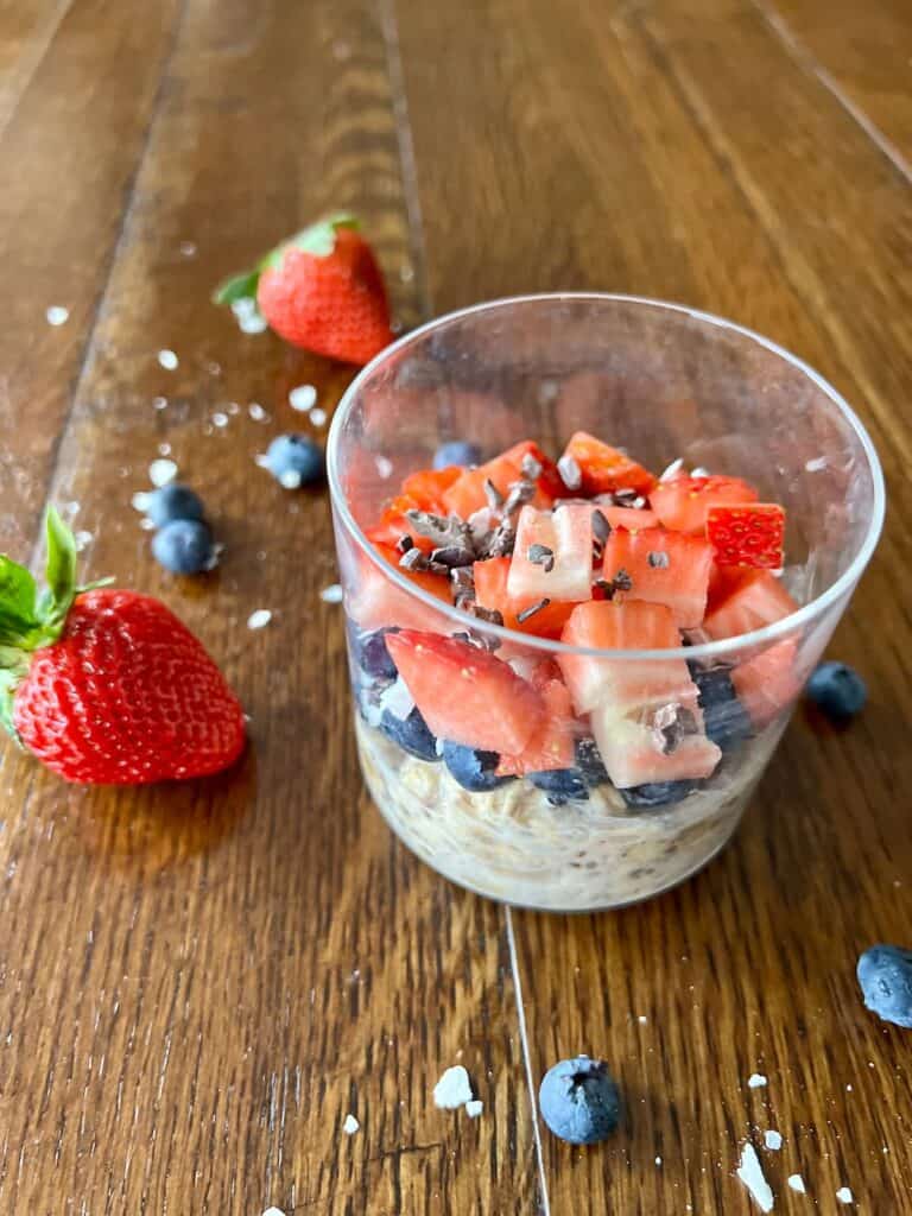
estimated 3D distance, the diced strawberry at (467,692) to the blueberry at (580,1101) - 7 centimetres
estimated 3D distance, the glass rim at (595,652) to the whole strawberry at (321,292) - 18 centimetres
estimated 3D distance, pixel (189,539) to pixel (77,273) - 12 centimetres
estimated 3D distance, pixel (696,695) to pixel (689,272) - 21 centimetres
